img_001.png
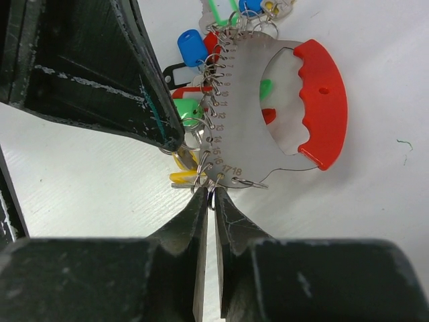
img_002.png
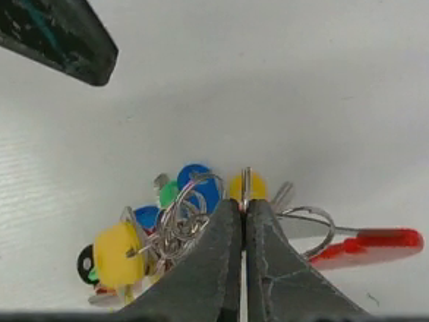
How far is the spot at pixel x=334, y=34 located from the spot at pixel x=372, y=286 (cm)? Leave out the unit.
15.7

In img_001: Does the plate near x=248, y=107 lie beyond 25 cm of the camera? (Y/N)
N

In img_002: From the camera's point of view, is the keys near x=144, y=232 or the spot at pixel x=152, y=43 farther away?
spot at pixel x=152, y=43

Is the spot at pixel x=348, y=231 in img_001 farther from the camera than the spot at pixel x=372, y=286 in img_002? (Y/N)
N

